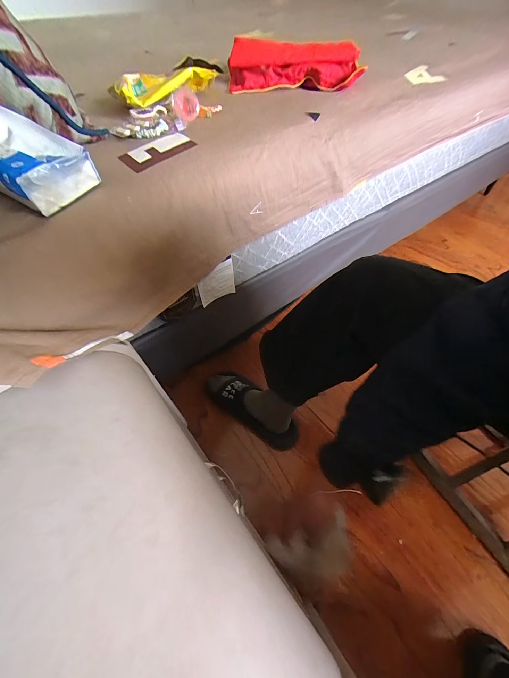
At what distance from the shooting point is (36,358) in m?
0.291

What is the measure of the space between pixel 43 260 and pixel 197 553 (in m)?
0.357

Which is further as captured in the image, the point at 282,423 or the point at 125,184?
the point at 282,423

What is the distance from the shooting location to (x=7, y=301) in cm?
32.1

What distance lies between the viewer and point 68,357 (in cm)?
31.3

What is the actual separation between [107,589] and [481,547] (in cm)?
72.2

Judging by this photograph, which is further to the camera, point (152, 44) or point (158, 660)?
point (152, 44)

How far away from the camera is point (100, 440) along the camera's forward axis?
0.276 m

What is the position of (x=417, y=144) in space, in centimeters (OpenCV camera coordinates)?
(38.1, -45.4, 64.8)

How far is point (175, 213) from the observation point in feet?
1.312

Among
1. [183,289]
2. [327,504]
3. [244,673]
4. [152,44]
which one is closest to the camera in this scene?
[244,673]

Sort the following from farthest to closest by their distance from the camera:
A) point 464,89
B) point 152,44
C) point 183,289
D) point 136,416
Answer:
point 152,44
point 464,89
point 183,289
point 136,416

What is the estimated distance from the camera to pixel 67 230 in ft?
1.122

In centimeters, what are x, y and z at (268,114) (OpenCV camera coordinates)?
(2.6, -40.2, 49.6)

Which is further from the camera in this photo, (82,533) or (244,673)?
(82,533)

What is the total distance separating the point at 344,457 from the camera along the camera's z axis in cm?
40.5

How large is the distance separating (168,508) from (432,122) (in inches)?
35.66

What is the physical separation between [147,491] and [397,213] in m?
0.905

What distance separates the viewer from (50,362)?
0.972 ft

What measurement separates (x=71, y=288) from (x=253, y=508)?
1.786ft

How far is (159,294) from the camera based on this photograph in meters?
0.428

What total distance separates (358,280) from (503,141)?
104.2cm

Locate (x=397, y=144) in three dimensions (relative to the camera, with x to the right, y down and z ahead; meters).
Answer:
(0.309, -0.421, 0.602)
